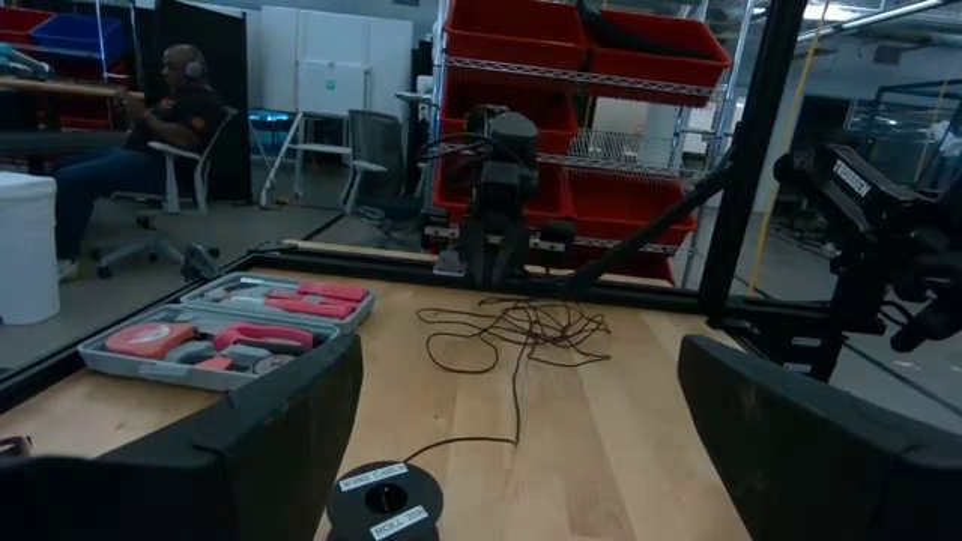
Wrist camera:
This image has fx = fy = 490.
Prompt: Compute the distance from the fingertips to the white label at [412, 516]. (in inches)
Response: 8.3

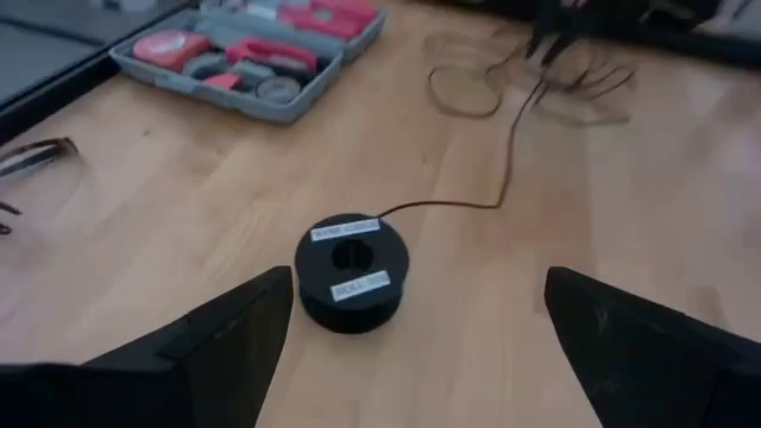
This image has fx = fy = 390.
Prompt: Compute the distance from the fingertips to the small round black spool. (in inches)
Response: 5.0

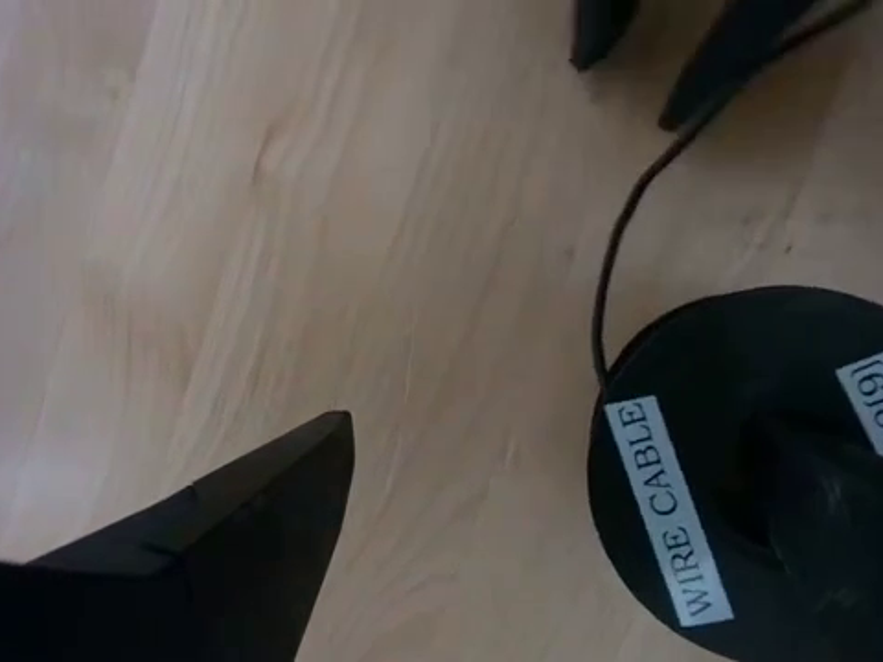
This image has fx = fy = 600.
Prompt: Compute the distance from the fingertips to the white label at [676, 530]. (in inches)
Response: 1.0

